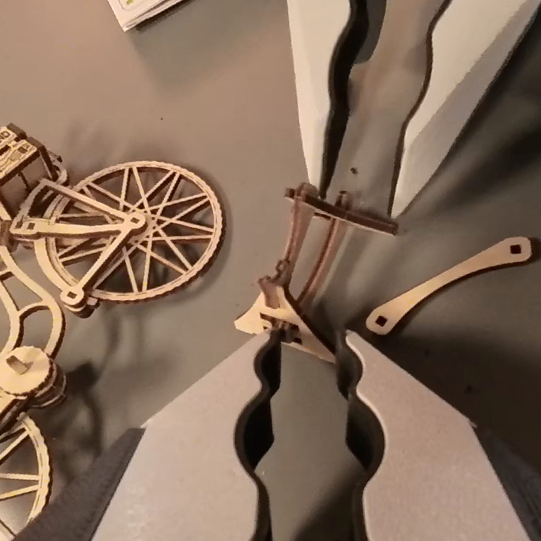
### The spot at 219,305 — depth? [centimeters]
18.0 cm

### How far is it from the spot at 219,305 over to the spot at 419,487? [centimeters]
11.7 cm

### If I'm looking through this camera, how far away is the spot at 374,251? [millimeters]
170 mm

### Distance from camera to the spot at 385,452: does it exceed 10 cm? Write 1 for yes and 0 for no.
0

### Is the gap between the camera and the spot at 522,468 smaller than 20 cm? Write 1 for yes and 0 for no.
1

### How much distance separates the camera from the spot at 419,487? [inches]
2.9 in

